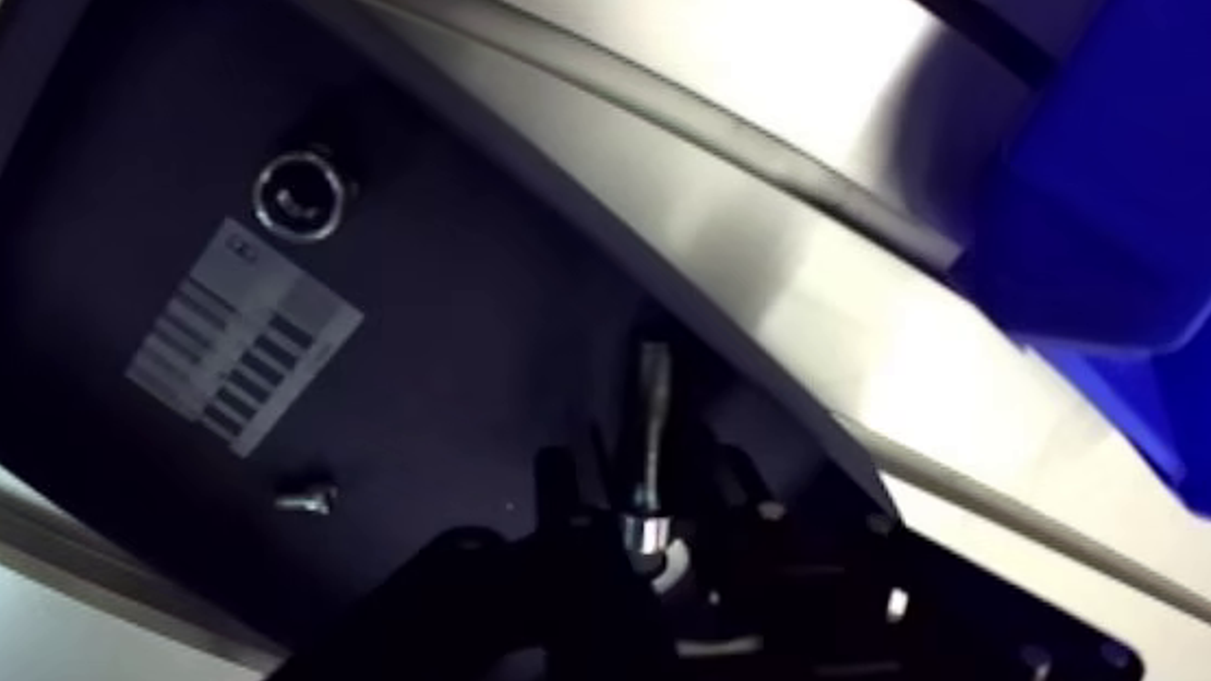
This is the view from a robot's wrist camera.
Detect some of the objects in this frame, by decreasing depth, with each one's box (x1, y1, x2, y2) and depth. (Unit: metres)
1. small metal screw: [273, 485, 338, 515]; 0.192 m
2. silver metal bolt: [251, 146, 353, 244]; 0.156 m

